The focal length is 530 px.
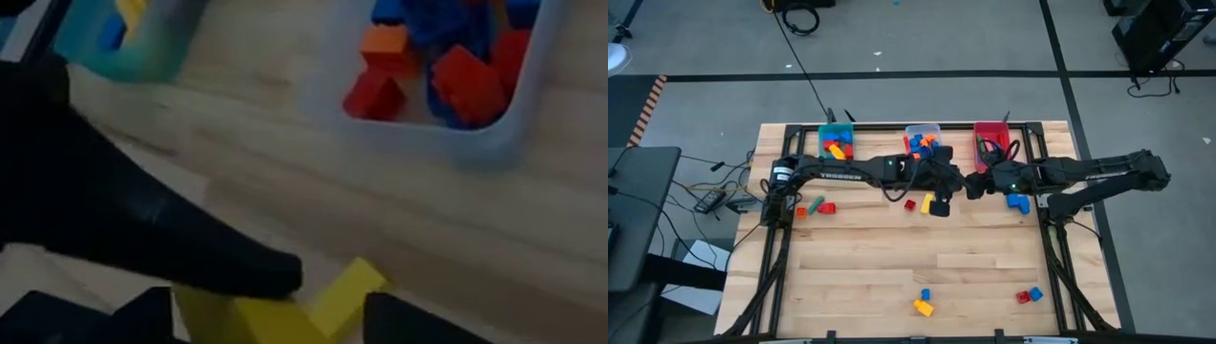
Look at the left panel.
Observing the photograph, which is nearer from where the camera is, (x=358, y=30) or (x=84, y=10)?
(x=358, y=30)

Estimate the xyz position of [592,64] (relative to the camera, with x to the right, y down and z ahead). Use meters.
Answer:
(0.163, -0.060, 0.337)

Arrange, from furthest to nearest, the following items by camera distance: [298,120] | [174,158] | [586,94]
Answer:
[174,158] > [298,120] > [586,94]

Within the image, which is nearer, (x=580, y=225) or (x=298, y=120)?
(x=580, y=225)

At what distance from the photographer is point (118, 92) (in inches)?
21.71

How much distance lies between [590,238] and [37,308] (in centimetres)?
27.4

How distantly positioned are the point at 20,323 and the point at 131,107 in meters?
0.419

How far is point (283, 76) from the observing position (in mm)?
448

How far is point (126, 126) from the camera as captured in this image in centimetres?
52.2

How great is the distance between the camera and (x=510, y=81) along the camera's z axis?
316 millimetres

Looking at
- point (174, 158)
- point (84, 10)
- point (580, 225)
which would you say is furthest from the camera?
point (84, 10)

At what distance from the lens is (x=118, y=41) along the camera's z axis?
1.738ft

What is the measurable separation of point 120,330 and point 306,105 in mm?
355

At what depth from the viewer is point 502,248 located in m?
0.316

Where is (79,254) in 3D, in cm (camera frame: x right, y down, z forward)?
(-4.5, 1.6, 10.0)

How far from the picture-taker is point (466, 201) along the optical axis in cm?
33.7

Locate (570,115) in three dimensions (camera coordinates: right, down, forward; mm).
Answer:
(149, -31, 330)

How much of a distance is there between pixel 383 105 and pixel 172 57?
0.770 feet

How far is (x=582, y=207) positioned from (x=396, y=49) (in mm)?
143

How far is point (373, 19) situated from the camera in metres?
0.384

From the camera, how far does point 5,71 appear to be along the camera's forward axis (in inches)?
4.09

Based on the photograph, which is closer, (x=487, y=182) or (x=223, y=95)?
(x=487, y=182)

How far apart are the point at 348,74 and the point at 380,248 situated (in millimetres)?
127
